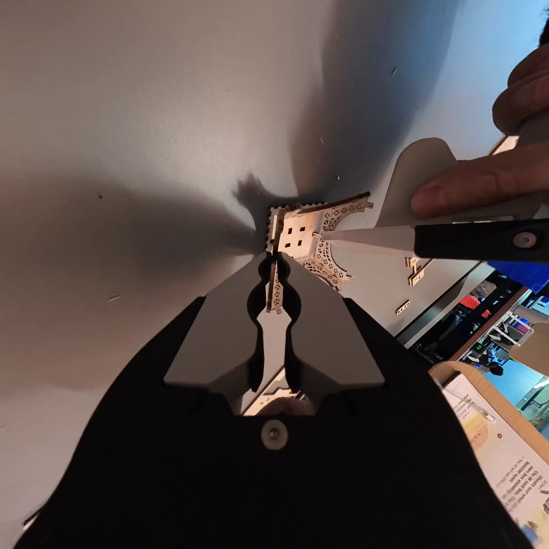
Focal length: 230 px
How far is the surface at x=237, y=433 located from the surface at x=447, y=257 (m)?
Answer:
roughly 0.108 meters
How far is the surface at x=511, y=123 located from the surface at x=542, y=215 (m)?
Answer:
roughly 0.049 meters
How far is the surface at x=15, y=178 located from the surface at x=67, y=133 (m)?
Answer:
roughly 0.024 meters
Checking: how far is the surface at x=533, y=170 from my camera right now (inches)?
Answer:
roughly 3.3 inches
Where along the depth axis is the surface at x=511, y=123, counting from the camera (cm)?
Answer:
roughly 10.6 centimeters
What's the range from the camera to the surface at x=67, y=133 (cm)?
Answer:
roughly 8.1 centimeters
